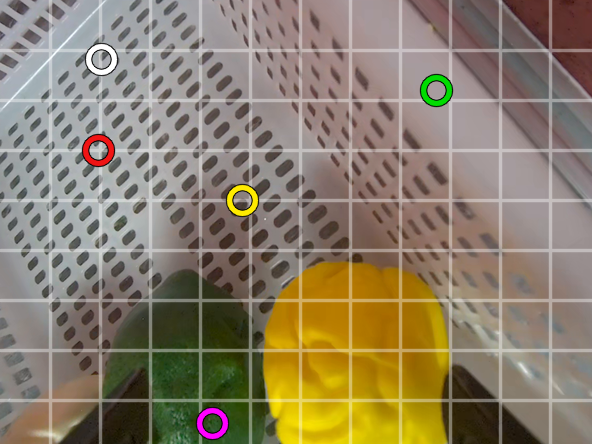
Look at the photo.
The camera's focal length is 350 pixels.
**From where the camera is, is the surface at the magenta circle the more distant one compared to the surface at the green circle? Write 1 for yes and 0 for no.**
1

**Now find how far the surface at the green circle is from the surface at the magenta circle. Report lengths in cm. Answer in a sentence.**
The direct distance between the surface at the magenta circle and the surface at the green circle works out to 12.4 cm.

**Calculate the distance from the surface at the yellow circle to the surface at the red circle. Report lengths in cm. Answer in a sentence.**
The Euclidean distance from the surface at the yellow circle to the surface at the red circle measures 9.6 cm.

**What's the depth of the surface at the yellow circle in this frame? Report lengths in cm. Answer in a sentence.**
The surface at the yellow circle lies at roughly 19.0 cm from the camera.

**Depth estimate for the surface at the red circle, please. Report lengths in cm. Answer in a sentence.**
Along the camera's viewing axis, the surface at the red circle is 20.8 cm out.

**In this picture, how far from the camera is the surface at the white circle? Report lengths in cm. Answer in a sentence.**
The surface at the white circle has a depth from the camera of 20.8 cm.

